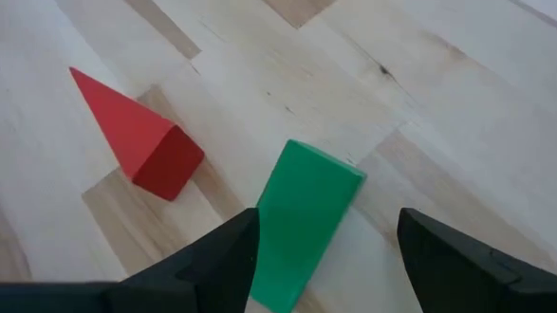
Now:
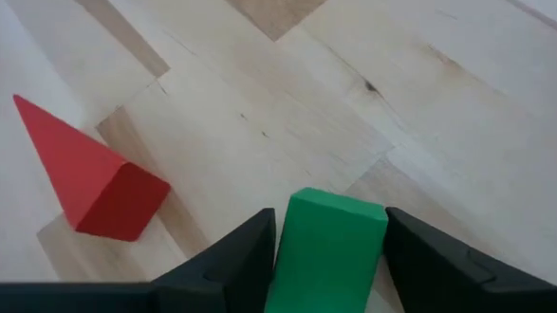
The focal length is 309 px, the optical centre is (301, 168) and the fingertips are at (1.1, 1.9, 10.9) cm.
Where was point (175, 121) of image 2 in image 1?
[206, 98]
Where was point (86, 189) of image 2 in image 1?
[143, 146]
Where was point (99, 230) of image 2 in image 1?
[149, 185]
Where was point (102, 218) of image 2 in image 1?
[153, 174]
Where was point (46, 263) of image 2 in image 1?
[91, 220]
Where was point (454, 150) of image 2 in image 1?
[458, 126]
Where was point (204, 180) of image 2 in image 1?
[235, 150]
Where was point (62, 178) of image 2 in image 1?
[121, 137]
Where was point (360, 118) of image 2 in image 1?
[374, 96]
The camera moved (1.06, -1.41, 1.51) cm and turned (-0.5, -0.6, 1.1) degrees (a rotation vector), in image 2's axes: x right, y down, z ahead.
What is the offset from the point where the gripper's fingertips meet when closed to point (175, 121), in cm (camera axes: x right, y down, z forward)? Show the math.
Same point in image 1: (206, 98)
Lens distortion: small
With the camera's turn undone = (206, 98) rotated by (0.5, 0.6, -1.1) degrees = (208, 97)
Parallax in x = 208 − 175 = 33 px
Pixels from centre = 208 − 301 = -93 px
Depth = (focal length × move right − pixels from centre × move ahead) ÷ parallax = (309 × 1.06 − (-93) × 1.51) ÷ 33 = (327.54 − (-140.43)) ÷ 33 = 467.97 ÷ 33 = 14.2 cm
Right of the camera = (x − centre x) × depth ÷ focal length = (175 − 301) × 14.2 ÷ 309 = -5.8 cm
Down from the camera = (y − centre y) × depth ÷ focal length = (121 − 168) × 14.2 ÷ 309 = -2.2 cm
Offset = (right, down, depth) − fingertips = (-5.8, -2.2, 14.2) − (1.1, 1.9, 10.9) = (-6.9, -4.1, 3.3) cm
Would closing now pinch that exact spot? no
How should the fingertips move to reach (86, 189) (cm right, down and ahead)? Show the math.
Same point in image 1: (143, 146)
Lens distortion: small
With the camera's turn undone = (143, 146) rotated by (0.5, 0.6, -1.1) degrees = (147, 146)
Parallax in x = 147 − 86 = 61 px
Pixels from centre = 147 − 301 = -154 px
Depth = (focal length × move right − pixels from centre × move ahead) ÷ parallax = (309 × 1.06 − (-154) × 1.51) ÷ 61 = (327.54 − (-232.54)) ÷ 61 = 560.08 ÷ 61 = 9.2 cm
Right of the camera = (x − centre x) × depth ÷ focal length = (86 − 301) × 9.2 ÷ 309 = -6.4 cm
Down from the camera = (y − centre y) × depth ÷ focal length = (189 − 168) × 9.2 ÷ 309 = 0.6 cm
Offset = (right, down, depth) − fingertips = (-6.4, 0.6, 9.2) − (1.1, 1.9, 10.9) = (-7.5, -1.3, -1.7) cm
Would closing now pinch that exact spot? no
